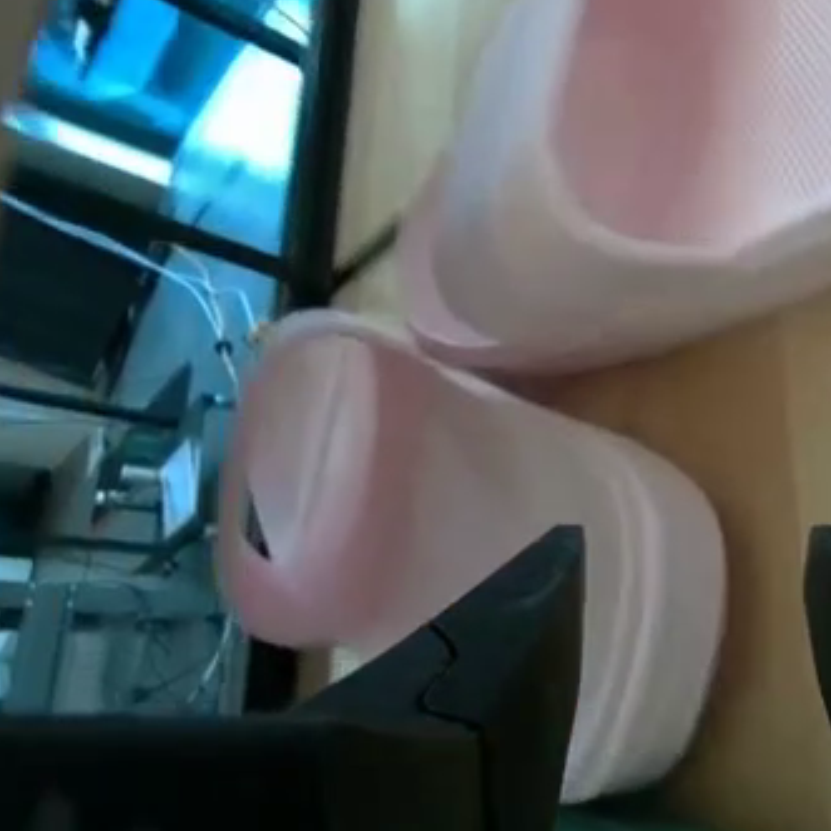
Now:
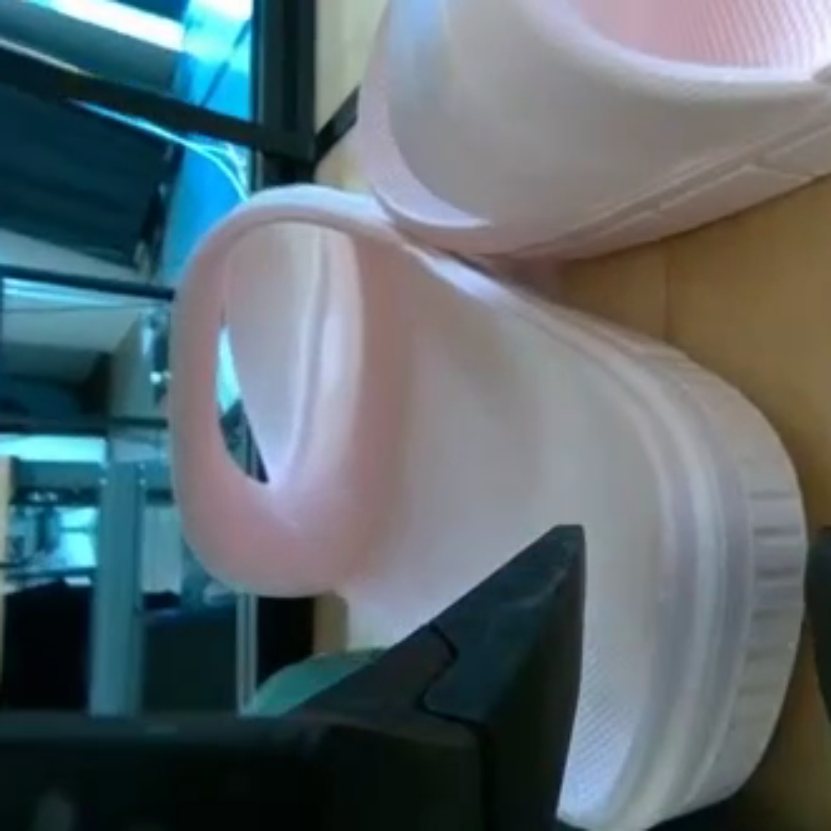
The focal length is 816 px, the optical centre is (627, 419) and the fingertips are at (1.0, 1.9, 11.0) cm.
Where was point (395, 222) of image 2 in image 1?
[419, 342]
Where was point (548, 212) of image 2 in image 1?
[549, 337]
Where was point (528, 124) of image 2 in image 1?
[543, 276]
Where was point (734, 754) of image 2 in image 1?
[657, 753]
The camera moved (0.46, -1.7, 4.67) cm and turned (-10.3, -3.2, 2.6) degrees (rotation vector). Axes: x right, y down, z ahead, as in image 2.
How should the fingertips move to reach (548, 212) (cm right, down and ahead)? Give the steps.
Match in image 1: (549, 337)
Lens distortion: small
Without the rotation = (549, 337) rotated by (10.3, 3.2, -2.6) degrees = (586, 188)
Disparity in x = 586 − 548 = 38 px
Pixels from centre = 586 − 627 = -41 px
Depth = (focal length × move right − pixels from centre × move ahead) / disparity = (816 × 0.46 − (-41) × 4.67) / 38 = (375.36 − (-191.47)) / 38 = 566.83 / 38 = 14.9 cm
Right of the camera = (x − centre x) × depth / focal length = (548 − 627) × 14.9 / 816 = -1.4 cm
Down from the camera = (y − centre y) × depth / focal length = (212 − 419) × 14.9 / 816 = -3.8 cm
Offset = (right, down, depth) − fingertips = (-1.4, -3.8, 14.9) − (1.0, 1.9, 11.0) = (-2.4, -5.7, 3.9) cm
Is that point where the fingertips would close? no
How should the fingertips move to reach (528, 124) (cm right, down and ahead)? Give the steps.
Match in image 1: (543, 276)
Lens distortion: small
Without the rotation = (543, 276) rotated by (10.3, 3.2, -2.6) degrees = (576, 122)
Disparity in x = 576 − 528 = 48 px
Pixels from centre = 576 − 627 = -51 px
Depth = (focal length × move right − pixels from centre × move ahead) / disparity = (816 × 0.46 − (-51) × 4.67) / 48 = (375.36 − (-238.17)) / 48 = 613.53 / 48 = 12.8 cm
Right of the camera = (x − centre x) × depth / focal length = (528 − 627) × 12.8 / 816 = -1.6 cm
Down from the camera = (y − centre y) × depth / focal length = (124 − 419) × 12.8 / 816 = -4.6 cm
Offset = (right, down, depth) − fingertips = (-1.6, -4.6, 12.8) − (1.0, 1.9, 11.0) = (-2.6, -6.5, 1.8) cm
Is that point where the fingertips would close? no
